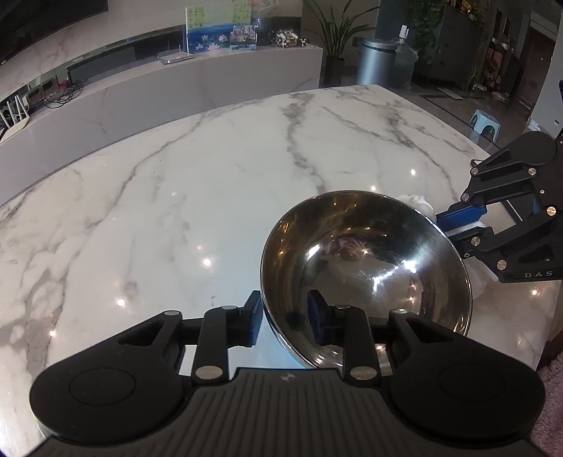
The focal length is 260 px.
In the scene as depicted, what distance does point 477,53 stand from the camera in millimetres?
2066

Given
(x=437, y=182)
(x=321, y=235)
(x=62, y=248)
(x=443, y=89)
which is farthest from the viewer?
(x=443, y=89)

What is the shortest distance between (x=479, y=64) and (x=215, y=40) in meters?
3.448

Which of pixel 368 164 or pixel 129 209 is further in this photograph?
pixel 368 164

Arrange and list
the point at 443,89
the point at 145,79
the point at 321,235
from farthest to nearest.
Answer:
the point at 443,89 > the point at 145,79 > the point at 321,235

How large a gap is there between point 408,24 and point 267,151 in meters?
2.470

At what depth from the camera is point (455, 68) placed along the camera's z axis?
2.056 m

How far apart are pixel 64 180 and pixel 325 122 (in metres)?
0.417

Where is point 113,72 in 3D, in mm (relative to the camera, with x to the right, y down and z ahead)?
(-962, -899, 1011)

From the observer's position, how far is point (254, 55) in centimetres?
115.6

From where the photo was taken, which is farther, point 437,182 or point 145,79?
point 145,79

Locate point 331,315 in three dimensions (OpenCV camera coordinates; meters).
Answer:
(0.019, 0.035, 0.106)

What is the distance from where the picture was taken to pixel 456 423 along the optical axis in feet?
0.111

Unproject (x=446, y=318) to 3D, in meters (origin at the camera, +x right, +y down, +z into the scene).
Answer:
(0.099, 0.052, 0.136)

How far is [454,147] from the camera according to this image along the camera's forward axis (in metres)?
0.398

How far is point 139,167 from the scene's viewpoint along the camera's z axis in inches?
11.61

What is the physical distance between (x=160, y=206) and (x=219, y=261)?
9.8 cm

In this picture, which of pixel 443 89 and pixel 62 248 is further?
pixel 443 89

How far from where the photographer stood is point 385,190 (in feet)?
0.959

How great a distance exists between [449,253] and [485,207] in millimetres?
53

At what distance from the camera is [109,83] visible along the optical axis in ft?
2.900

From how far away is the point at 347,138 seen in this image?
361 millimetres

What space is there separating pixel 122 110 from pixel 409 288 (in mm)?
1343
